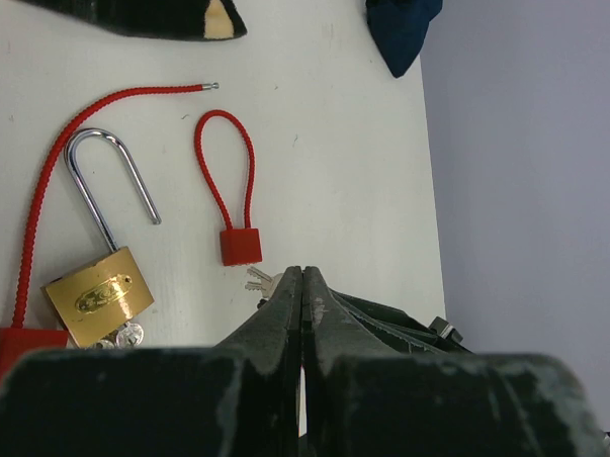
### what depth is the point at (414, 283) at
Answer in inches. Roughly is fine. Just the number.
24

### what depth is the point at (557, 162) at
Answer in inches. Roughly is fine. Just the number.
25

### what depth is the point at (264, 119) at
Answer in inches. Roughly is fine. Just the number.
16

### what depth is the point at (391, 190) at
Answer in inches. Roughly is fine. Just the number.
23

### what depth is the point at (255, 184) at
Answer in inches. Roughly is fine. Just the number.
15

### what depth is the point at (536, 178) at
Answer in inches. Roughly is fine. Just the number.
26

